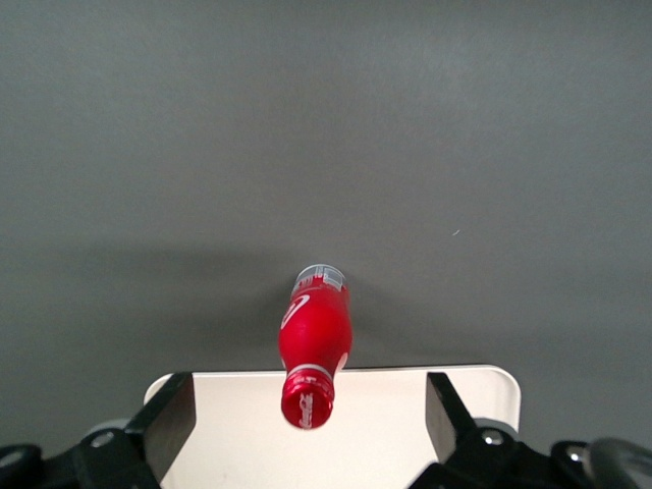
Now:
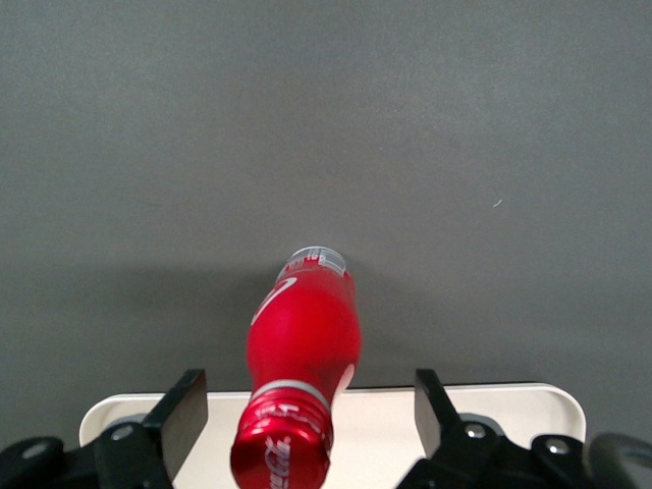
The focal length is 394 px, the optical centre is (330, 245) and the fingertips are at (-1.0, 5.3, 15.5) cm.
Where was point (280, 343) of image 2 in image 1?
[303, 342]
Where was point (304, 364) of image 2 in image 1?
[318, 355]
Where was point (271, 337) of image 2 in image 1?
[296, 338]
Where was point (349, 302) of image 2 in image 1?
[345, 312]
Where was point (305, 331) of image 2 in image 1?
[314, 335]
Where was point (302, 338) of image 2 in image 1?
[312, 340]
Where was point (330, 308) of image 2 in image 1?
[333, 319]
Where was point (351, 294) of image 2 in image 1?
[347, 305]
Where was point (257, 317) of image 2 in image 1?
[285, 324]
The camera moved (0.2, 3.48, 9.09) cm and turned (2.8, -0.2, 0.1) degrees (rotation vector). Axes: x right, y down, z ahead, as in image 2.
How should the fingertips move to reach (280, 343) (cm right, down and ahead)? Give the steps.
In image 1: (303, 342)
Lens distortion: small
With the camera's turn undone = (303, 342) rotated by (-2.8, 0.2, -0.1) degrees = (304, 363)
Shift in x = 304 - 280 = 24 px
Pixels from centre = 304 - 330 = -26 px
Depth = (focal length * move right - pixels from centre * move ahead) / shift = (394 * 0.2 - (-26) * 9.09) / 24 = (78.8 - (-236.34)) / 24 = 315.14 / 24 = 13.1 cm
Right of the camera = (x - centre x) * depth / focal length = (280 - 330) * 13.1 / 394 = -1.7 cm
Down from the camera = (y - centre y) * depth / focal length = (343 - 245) * 13.1 / 394 = 3.3 cm
Offset = (right, down, depth) - fingertips = (-1.7, 3.3, 13.1) - (-1.0, 5.3, 15.5) = (-0.7, -2.0, -2.4) cm
Between the fingers? no
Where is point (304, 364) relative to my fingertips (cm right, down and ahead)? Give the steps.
In image 1: (318, 355)
Lens distortion: small, but the shift is too small to rely on once the turn is undone
Estimated depth ≈ 12.3 cm
Right of the camera = (x - centre x) * depth / focal length = (304 - 330) * 12.3 / 394 = -0.8 cm
Down from the camera = (y - centre y) * depth / focal length = (364 - 245) * 12.3 / 394 = 3.7 cm
Offset = (right, down, depth) - fingertips = (-0.8, 3.7, 12.3) - (-1.0, 5.3, 15.5) = (0.2, -1.6, -3.2) cm
Between the fingers? no
